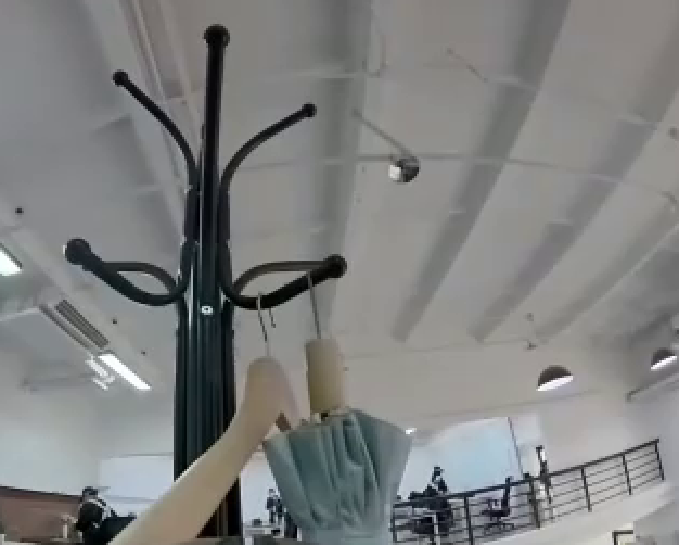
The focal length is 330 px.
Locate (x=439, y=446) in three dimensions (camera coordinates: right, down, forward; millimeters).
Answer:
(1808, 2754, 5070)

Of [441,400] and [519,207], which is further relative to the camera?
[441,400]

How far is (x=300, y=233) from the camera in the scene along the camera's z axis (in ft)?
11.091

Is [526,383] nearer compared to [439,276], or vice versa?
[439,276]

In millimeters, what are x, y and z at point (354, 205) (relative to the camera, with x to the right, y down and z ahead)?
(144, -614, 3187)

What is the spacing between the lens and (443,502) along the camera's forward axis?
15.037 feet

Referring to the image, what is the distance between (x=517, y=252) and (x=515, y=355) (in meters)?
2.178

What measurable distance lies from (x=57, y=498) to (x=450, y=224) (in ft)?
19.351

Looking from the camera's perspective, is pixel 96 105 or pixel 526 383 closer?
pixel 96 105

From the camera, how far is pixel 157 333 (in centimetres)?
371.4

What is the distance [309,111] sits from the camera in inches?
19.88

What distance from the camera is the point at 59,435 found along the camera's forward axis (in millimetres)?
3012

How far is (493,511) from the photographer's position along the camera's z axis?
14.749 ft

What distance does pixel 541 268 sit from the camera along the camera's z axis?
13.947 feet

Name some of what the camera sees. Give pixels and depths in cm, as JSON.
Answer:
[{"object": "umbrella", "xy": [337, 467], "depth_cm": 16.1}]

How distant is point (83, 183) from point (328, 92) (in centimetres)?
195.4

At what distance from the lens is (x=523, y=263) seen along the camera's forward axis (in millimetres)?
4382

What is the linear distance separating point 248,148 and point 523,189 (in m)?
3.664
